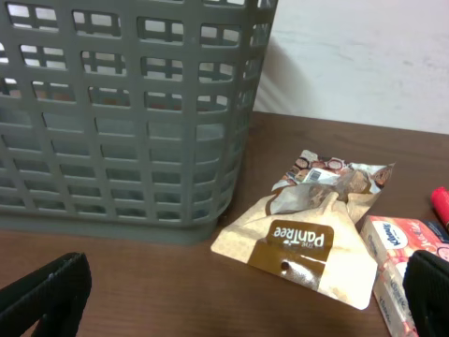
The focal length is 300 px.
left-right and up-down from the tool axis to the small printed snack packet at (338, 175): right by 124 mm, down by 111 mm
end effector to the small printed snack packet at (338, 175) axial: 302 mm
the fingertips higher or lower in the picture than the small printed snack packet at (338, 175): lower
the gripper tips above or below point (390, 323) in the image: above
